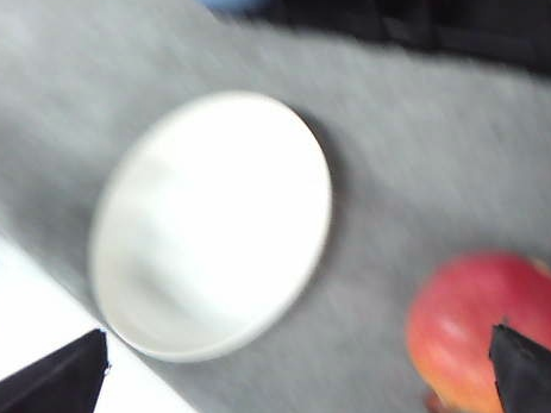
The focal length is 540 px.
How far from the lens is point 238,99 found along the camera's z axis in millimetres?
420

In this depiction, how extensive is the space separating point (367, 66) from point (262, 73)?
94mm

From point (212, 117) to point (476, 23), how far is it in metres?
0.208

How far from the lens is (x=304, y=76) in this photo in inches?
16.91

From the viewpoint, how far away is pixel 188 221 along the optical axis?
0.427 meters

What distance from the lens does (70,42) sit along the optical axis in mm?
611

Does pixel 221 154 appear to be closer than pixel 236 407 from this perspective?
No

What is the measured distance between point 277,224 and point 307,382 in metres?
0.112

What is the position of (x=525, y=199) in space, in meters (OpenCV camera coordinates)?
(0.145, -0.004, 0.308)

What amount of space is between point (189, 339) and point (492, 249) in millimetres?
205

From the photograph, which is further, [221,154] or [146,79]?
[146,79]

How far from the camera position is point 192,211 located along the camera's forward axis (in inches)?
16.92

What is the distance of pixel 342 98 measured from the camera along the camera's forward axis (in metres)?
0.403

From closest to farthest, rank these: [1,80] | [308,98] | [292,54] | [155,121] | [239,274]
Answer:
[239,274] → [308,98] → [292,54] → [155,121] → [1,80]

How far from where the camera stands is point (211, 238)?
410mm

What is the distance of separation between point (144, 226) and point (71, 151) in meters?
0.152

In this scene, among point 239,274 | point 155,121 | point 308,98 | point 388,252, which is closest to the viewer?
point 388,252

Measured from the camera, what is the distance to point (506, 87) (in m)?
0.341

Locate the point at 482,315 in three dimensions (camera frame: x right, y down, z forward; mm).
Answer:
(92, 49, 235)

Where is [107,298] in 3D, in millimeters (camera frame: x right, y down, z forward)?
(-126, 69, 411)

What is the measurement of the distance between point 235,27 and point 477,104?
242 mm

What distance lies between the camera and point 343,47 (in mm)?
422

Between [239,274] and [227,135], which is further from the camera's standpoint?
[227,135]
